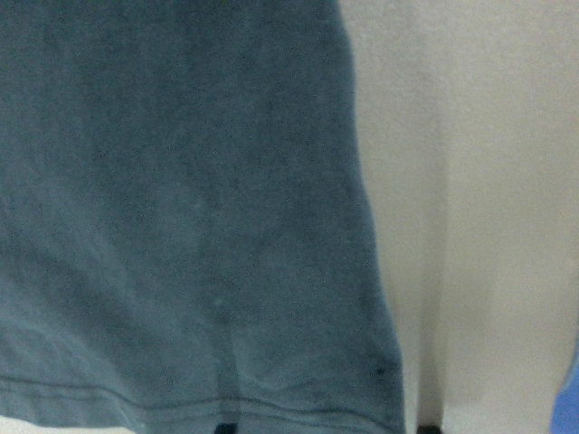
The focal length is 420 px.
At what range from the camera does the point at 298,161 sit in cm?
12.9

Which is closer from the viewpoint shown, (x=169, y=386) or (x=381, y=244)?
(x=381, y=244)

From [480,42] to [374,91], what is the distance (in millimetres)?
30

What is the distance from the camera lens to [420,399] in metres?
0.142

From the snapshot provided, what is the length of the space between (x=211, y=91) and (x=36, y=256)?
94 mm

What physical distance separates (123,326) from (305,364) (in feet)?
0.233

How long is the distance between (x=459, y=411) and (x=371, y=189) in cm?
8.1

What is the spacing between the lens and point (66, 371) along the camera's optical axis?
177 mm

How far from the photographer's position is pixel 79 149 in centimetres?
14.2

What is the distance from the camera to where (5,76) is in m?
0.141

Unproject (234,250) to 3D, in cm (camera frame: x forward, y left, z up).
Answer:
(14.1, 1.9, -1.2)

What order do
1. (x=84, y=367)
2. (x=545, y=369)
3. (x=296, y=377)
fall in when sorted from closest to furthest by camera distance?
(x=545, y=369), (x=296, y=377), (x=84, y=367)

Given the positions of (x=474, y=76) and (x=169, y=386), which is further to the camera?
(x=169, y=386)

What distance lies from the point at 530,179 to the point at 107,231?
0.444ft

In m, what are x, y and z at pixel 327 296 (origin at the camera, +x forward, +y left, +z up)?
(0.137, -0.012, -0.026)

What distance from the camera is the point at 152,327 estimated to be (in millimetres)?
158

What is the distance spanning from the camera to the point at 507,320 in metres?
0.128

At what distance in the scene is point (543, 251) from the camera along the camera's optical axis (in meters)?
0.120

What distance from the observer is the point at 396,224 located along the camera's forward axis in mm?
128

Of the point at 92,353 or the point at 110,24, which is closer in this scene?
the point at 110,24

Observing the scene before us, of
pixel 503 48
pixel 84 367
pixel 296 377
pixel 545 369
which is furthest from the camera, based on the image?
pixel 84 367

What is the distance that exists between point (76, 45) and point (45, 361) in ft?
0.423

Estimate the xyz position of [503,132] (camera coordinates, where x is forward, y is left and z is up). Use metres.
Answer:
(0.114, -0.058, 0.023)
